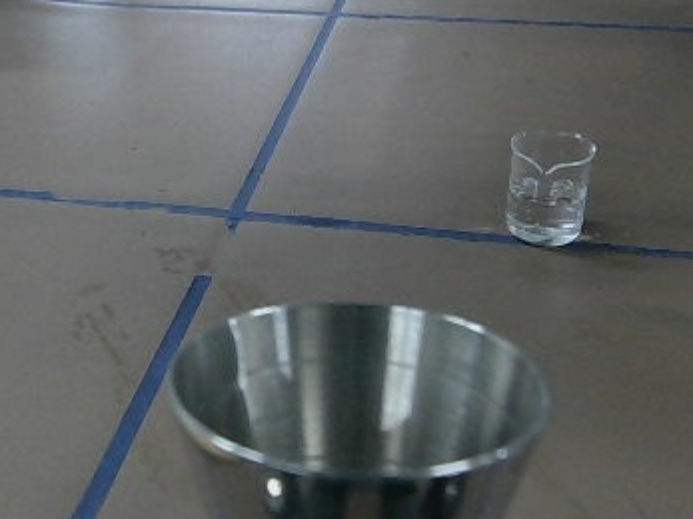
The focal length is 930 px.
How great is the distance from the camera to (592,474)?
428 mm

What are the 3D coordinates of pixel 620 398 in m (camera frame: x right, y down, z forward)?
(0.132, 0.067, 0.470)

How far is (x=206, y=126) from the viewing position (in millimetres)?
717

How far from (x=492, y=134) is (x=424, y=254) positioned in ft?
0.583

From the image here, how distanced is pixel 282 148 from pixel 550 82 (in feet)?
0.819

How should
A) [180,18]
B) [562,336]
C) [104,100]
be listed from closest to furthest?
1. [562,336]
2. [104,100]
3. [180,18]

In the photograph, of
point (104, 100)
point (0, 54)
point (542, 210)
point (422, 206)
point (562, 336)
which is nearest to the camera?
point (562, 336)

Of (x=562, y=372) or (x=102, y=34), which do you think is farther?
(x=102, y=34)

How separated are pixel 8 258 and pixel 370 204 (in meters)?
0.235

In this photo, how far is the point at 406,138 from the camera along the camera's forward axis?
0.704 meters

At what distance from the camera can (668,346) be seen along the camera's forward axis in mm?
503

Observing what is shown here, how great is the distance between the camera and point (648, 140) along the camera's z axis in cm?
70.2

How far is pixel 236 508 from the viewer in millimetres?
232

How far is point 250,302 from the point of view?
529 millimetres

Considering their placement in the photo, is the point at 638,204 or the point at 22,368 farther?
the point at 638,204

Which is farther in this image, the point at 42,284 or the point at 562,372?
the point at 42,284

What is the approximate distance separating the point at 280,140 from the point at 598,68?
0.985ft

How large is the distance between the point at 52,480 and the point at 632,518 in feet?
0.825

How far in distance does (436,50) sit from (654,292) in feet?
1.254

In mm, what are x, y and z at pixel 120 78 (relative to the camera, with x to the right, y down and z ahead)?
(-198, -159, 796)

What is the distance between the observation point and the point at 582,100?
75.9 cm

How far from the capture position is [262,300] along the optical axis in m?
0.531

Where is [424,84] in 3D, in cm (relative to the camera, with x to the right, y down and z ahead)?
(6.6, -14.8, 78.5)
